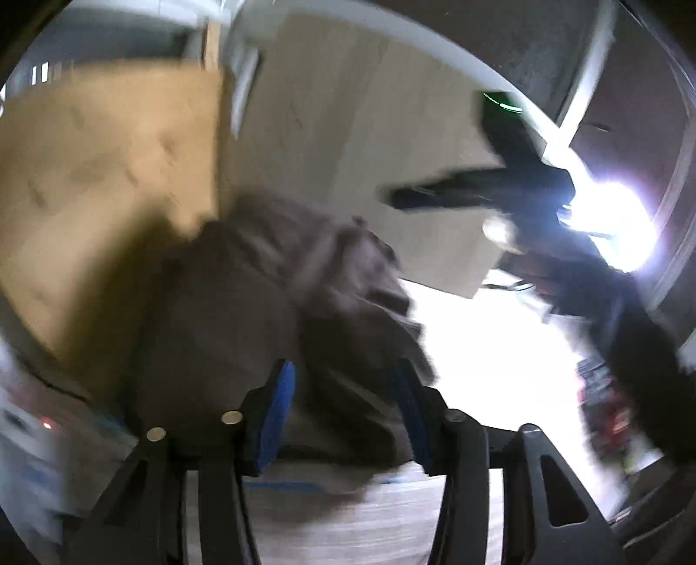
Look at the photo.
Report the depth value at the surface at [253, 84].
Maybe 32.0 centimeters.
What's the distance from my viewpoint to the pale grey panel at [356, 130]?
The pale grey panel at [356, 130] sits about 39.6 centimeters away.
Range to the surface at [318, 202]?
About 47.0 centimeters.
Could you estimate how far the surface at [394, 92] is from the camera?
Roughly 35.5 centimeters from the viewpoint.
What's the 3D distance the pale grey panel at [356, 130] to the surface at [411, 104]?
It comes to 11.1 centimeters.
Can you tell how far the surface at [284, 93] is from the camera?
The depth is 34.1 centimeters.
Work out how far the surface at [318, 202] is from the surface at [394, 92].
Estimated: 24.8 centimeters.
